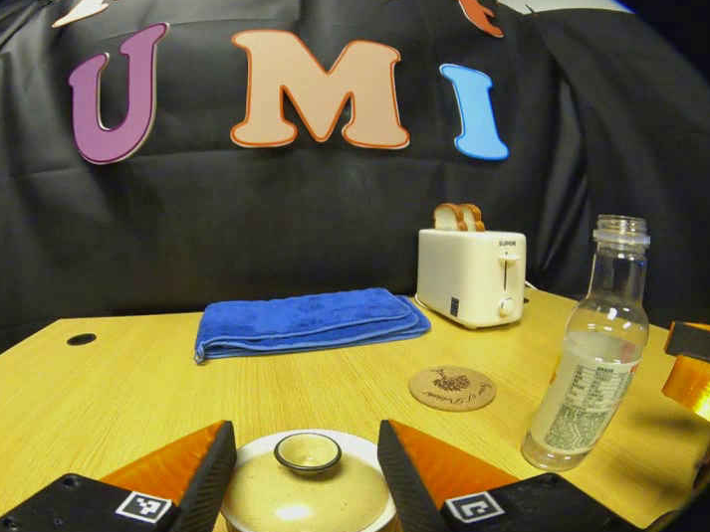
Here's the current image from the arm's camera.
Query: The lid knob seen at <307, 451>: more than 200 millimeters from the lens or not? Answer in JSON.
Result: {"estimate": false}
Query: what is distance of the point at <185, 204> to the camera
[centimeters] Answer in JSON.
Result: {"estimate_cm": 49.8}
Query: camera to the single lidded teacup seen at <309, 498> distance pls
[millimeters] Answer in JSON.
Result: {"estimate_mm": 91}
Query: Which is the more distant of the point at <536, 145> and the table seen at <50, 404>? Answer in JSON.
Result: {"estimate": "point at <536, 145>"}
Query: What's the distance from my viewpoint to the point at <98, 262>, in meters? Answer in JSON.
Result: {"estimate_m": 0.458}
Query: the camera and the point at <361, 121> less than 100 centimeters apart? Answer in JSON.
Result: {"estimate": true}
